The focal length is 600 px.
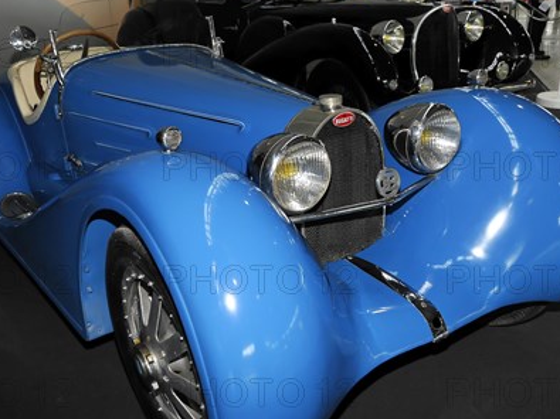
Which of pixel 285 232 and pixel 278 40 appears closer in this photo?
pixel 285 232

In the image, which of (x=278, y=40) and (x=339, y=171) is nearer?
(x=339, y=171)

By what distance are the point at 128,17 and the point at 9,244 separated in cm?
401

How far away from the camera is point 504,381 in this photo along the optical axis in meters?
2.19

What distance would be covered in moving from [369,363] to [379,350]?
5 cm

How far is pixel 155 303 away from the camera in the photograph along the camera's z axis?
182 centimetres

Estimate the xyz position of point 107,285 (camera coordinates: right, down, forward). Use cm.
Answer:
(-55, 24, 193)

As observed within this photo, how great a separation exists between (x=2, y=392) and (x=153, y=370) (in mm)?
766

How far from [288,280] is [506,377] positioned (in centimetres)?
119

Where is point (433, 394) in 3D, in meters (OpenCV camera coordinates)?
(0.55, 0.67, 2.16)

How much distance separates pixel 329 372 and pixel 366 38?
3151mm

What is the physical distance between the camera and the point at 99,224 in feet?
6.30

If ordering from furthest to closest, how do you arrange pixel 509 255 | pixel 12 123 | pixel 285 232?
1. pixel 12 123
2. pixel 509 255
3. pixel 285 232

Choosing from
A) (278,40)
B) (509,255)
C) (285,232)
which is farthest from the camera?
(278,40)

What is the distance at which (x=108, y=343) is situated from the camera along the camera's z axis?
253cm

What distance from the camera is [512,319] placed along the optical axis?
2426 millimetres

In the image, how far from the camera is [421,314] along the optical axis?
1799 millimetres

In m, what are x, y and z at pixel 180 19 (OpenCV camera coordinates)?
(-0.92, -1.78, 5.63)

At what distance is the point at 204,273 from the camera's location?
1.44m

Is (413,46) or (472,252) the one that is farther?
(413,46)

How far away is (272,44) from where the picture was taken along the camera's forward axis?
4361 millimetres

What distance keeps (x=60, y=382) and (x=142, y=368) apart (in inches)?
23.0

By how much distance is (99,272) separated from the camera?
78.9 inches
